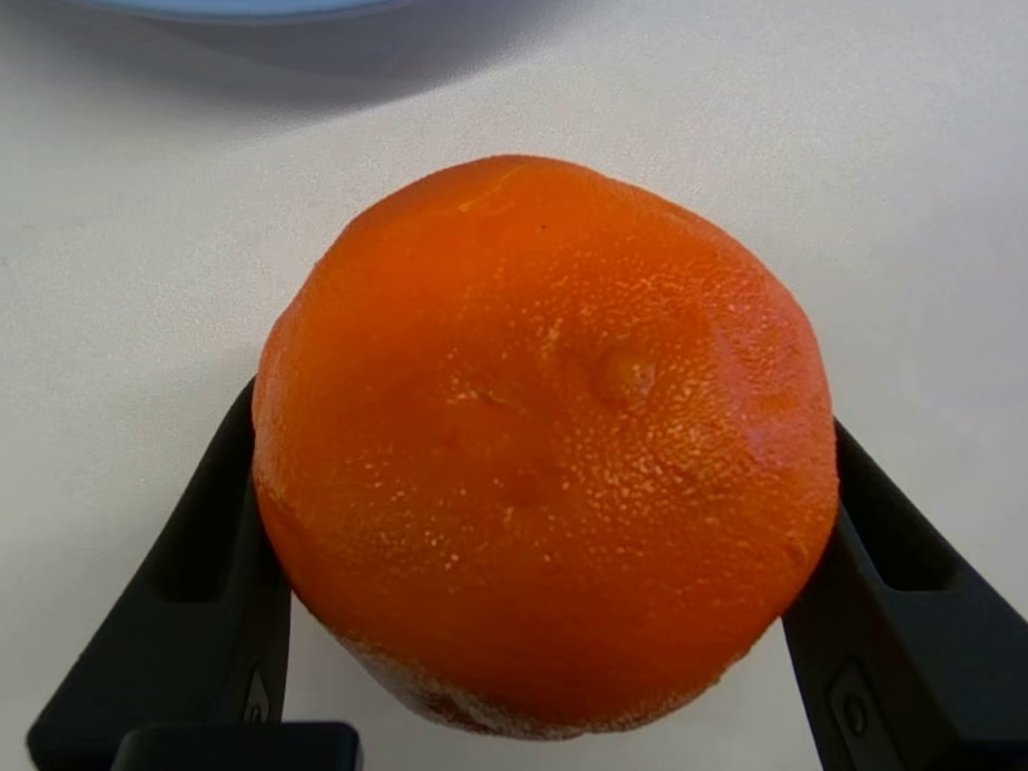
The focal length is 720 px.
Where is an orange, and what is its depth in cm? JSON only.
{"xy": [544, 469], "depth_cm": 6.4}
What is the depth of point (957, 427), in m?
0.161
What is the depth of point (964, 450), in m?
0.161
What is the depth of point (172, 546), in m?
0.083
